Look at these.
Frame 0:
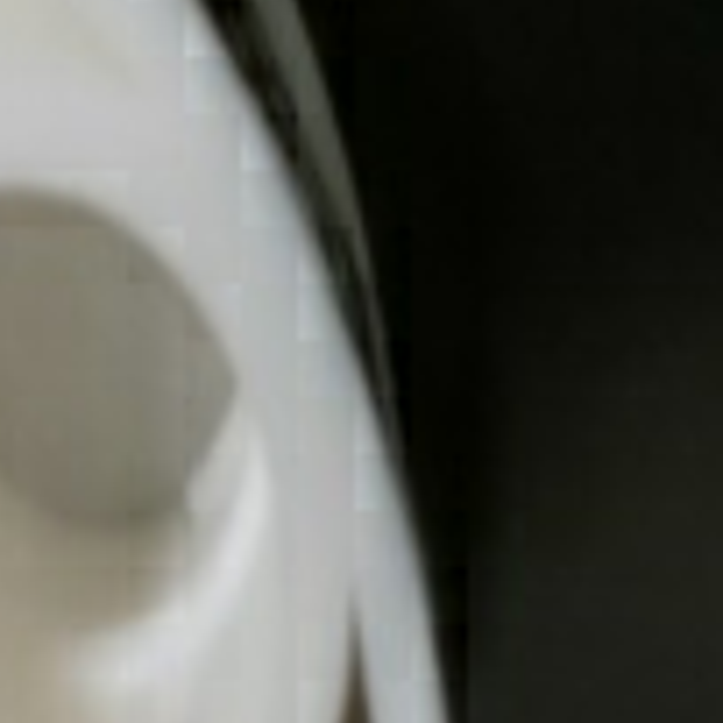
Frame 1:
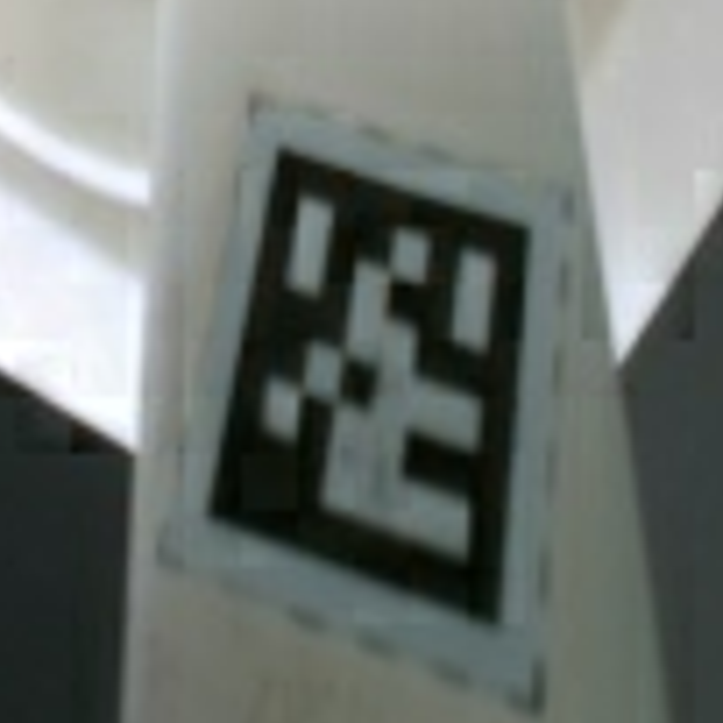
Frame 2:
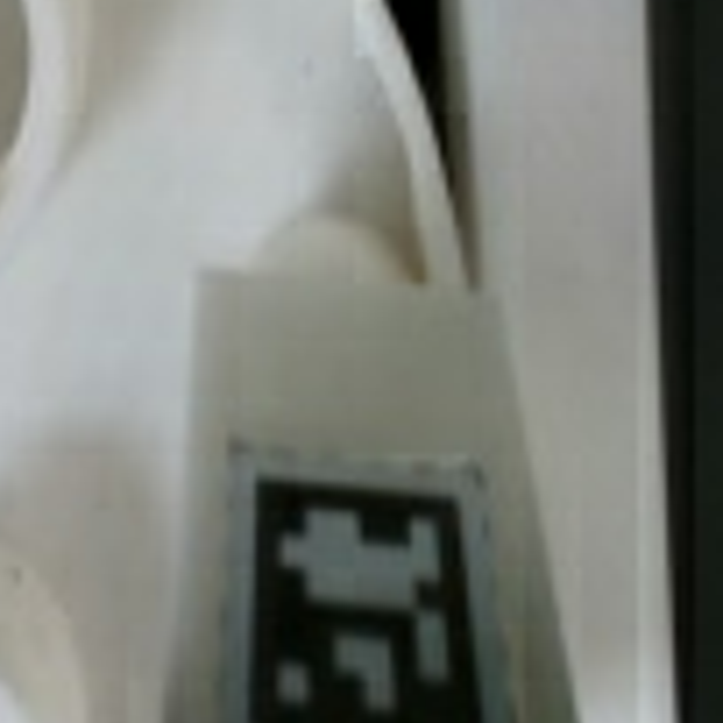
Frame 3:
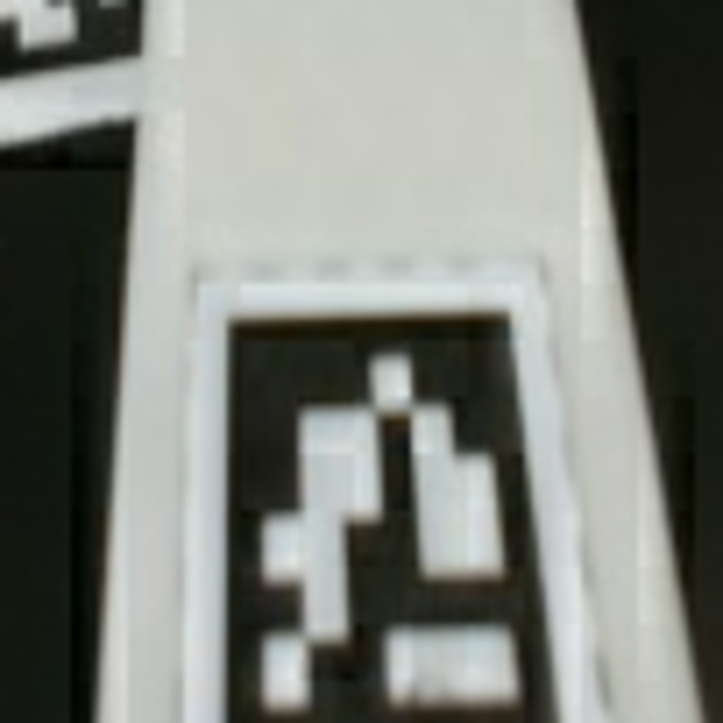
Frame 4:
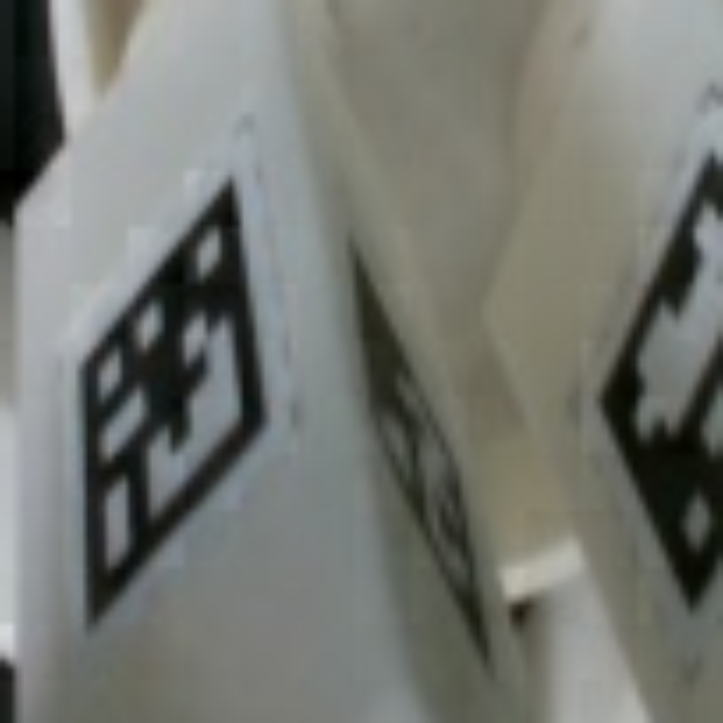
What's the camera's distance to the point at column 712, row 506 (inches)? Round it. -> About 4in
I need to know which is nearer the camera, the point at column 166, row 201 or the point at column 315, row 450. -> The point at column 315, row 450
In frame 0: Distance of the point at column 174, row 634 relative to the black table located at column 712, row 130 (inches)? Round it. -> About 2in
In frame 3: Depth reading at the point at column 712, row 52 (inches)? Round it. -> About 10in
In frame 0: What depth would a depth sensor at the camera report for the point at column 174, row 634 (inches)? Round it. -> About 3in
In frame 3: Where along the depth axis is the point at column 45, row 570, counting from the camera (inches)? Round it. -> About 8in
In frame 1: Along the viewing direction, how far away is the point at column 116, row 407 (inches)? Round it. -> About 6in
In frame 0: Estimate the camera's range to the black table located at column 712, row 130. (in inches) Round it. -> About 3in
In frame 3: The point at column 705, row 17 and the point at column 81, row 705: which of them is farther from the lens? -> The point at column 705, row 17
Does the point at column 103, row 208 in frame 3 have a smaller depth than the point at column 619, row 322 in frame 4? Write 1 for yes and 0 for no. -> 0
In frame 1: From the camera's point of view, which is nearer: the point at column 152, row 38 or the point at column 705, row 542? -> The point at column 152, row 38
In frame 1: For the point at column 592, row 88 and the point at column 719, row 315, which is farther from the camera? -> The point at column 719, row 315
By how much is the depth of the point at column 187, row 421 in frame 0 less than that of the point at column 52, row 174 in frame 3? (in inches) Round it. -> 6in
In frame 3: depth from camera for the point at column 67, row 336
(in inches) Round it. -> About 8in
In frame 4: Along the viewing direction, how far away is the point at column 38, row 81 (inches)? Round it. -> About 6in
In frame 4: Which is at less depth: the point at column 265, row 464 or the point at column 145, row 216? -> The point at column 265, row 464
